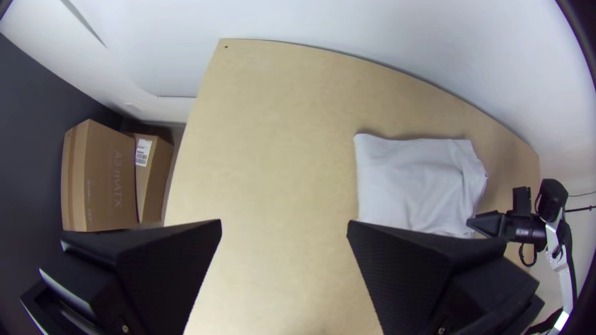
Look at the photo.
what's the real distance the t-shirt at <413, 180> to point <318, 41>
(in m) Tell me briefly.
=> The t-shirt at <413, 180> and point <318, 41> sit about 0.332 metres from each other.
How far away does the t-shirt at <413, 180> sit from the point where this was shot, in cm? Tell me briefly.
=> The distance between the lens and the t-shirt at <413, 180> is 32.2 centimetres.
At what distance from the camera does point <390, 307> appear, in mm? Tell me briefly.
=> The depth of point <390, 307> is 62 millimetres.
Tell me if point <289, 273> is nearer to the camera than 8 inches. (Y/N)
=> N
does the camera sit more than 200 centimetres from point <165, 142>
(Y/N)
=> N
